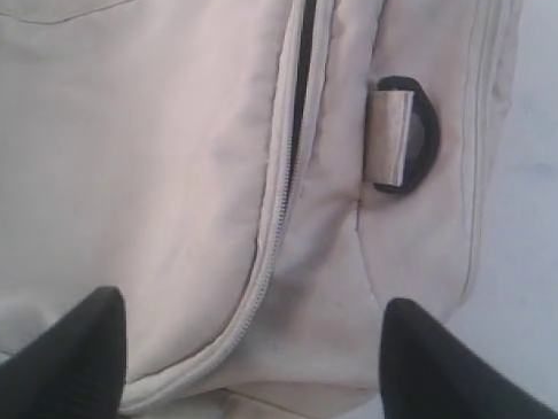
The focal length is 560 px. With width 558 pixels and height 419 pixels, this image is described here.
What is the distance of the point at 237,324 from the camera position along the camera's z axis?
21.1cm

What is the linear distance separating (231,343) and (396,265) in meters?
0.07

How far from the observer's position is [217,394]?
23.7cm

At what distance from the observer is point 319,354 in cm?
21.4

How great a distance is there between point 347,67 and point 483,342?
21.4 cm

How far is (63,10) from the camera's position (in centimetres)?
36.1

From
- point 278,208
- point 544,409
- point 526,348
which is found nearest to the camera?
point 544,409

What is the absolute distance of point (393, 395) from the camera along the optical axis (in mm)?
112

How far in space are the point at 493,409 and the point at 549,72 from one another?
41.4 centimetres

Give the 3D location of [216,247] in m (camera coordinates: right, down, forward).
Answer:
(-0.024, 0.015, 0.218)

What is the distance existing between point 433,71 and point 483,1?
0.134 feet

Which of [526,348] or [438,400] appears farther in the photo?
[526,348]

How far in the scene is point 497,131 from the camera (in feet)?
0.86

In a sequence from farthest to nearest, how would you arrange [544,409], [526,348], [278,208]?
[526,348] > [278,208] > [544,409]

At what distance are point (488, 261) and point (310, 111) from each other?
21.9cm

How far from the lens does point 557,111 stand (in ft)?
1.38

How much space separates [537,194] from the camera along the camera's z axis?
0.40m

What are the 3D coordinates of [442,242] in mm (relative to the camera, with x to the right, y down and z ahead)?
(68, 14, 240)

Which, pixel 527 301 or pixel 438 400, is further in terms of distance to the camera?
pixel 527 301

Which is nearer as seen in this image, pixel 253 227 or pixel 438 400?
pixel 438 400

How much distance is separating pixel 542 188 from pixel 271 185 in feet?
0.86

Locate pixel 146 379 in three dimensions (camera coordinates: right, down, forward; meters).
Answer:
(-0.052, 0.066, 0.223)

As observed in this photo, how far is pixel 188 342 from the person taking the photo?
21.6 centimetres
